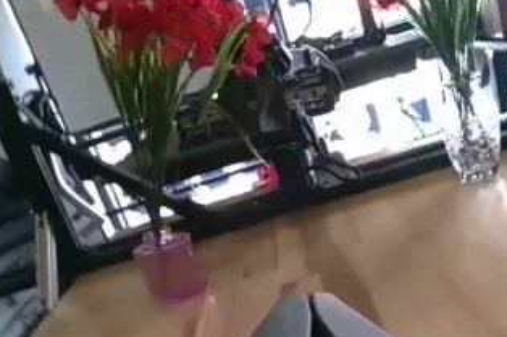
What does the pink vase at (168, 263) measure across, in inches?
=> 2.5 inches
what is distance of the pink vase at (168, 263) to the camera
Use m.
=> 0.591 metres
